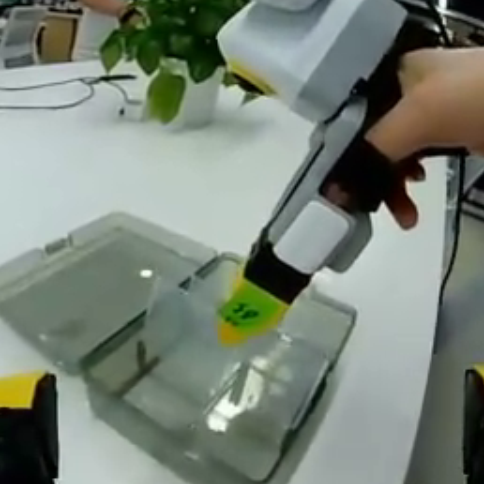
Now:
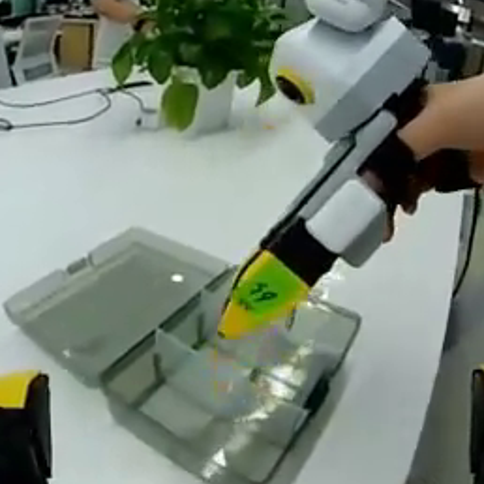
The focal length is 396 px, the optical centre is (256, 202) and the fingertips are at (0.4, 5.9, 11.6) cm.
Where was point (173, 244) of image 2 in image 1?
[158, 230]
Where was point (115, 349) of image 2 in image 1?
[96, 335]
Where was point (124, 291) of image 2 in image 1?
[106, 275]
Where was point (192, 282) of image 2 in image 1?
[179, 269]
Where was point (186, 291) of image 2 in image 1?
[174, 277]
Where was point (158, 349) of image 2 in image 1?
[142, 338]
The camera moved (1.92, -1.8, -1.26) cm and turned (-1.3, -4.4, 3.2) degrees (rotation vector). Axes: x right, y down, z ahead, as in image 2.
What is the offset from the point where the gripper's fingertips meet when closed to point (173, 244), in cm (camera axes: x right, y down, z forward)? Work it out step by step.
In image 1: (158, 230)
Lens distortion: small
Without the rotation = (158, 230) rotated by (1.3, 4.4, -3.2) degrees = (191, 225)
Parallax in y = 225 - 244 = -19 px
Pixels from centre = 225 - 202 = 23 px
Depth = (focal length * move down - pixels from centre * move ahead) / parallax = (396 * (-1.8) - 23 * (-1.26)) / (-19) = (-712.8 - (-28.98)) / (-19) = -683.82 / (-19) = 36.0 cm
Right of the camera ~ -7.7 cm
Down from the camera ~ 3.9 cm
From the fingertips = (right, down, depth) - fingertips = (-7.7, 3.9, 36.0) - (0.4, 5.9, 11.6) = (-8.1, -2.0, 24.4) cm
Is that point where the fingertips would close? no
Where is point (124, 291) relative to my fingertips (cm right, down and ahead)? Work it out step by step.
In image 1: (106, 275)
Lens distortion: noticeable, but triangulation still works here
Without the rotation = (106, 275) rotated by (1.3, 4.4, -3.2) degrees = (144, 271)
Parallax in x = 144 - 124 = 20 px
Pixels from centre = 144 - 256 = -112 px
Depth = (focal length * move right - pixels from centre * move ahead) / parallax = (396 * 1.92 - (-112) * (-1.26)) / 20 = (760.32 - 141.12) / 20 = 619.2 / 20 = 31.0 cm
Right of the camera ~ -10.9 cm
Down from the camera ~ 7.4 cm
From the fingertips = (right, down, depth) - fingertips = (-10.9, 7.4, 31.0) - (0.4, 5.9, 11.6) = (-11.3, 1.5, 19.4) cm
Is that point where the fingertips would close? no
